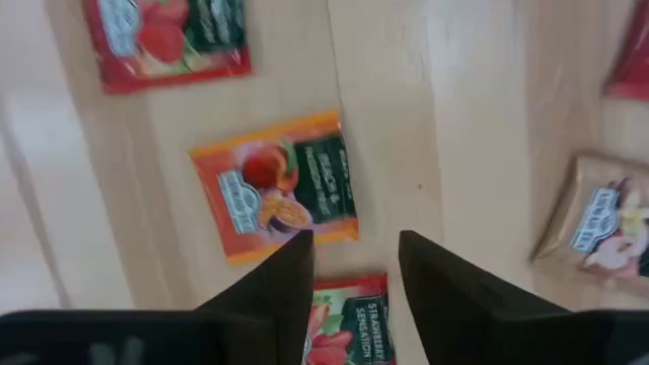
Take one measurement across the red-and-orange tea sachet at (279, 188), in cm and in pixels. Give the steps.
True size ≈ 7.4 cm
Endpoints: (208, 203), (348, 174)
Size in the image = √((348 − 208)² + (203 − 174)²) = 143 px
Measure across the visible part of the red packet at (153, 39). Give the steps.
True size ≈ 7.5 cm
Endpoints: (94, 47), (244, 29)
Size in the image = √((244 − 94)² + (47 − 29)²) = 151 px
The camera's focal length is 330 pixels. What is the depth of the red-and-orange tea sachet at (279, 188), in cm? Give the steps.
Distance from the camera = focal length × true size / size in the image = 330 × 7.4 / 143 = 17.1 cm
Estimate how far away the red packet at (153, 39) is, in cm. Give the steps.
Distance from the camera = focal length × true size / size in the image = 330 × 7.5 / 151 = 16.4 cm
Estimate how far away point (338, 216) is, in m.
0.170
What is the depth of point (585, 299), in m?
0.172
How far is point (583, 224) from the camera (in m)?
0.164
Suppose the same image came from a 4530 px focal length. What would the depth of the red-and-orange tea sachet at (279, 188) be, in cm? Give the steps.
Distance from the camera = focal length × true size / size in the image = 4530 × 7.4 / 143 = 234.4 cm
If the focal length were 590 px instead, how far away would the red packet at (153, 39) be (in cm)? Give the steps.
Distance from the camera = focal length × true size / size in the image = 590 × 7.5 / 151 = 29.3 cm
